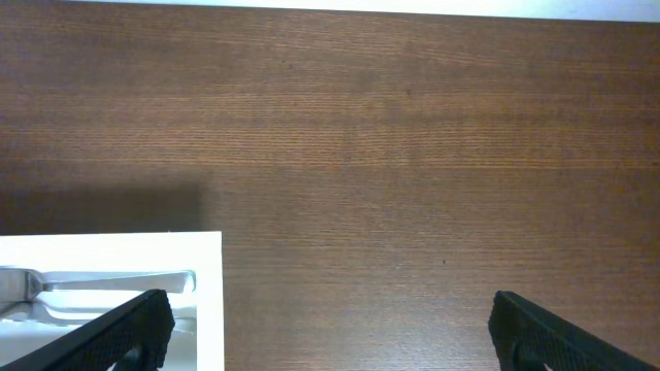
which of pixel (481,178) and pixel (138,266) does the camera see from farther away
Pixel (481,178)
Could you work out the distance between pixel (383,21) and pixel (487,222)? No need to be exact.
Approximately 21 centimeters
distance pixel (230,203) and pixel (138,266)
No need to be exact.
Approximately 9 centimeters
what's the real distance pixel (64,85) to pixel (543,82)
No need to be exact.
Approximately 45 centimeters
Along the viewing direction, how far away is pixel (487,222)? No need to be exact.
Approximately 30 centimeters
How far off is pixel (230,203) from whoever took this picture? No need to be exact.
Approximately 29 centimeters
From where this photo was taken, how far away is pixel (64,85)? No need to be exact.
Approximately 30 centimeters
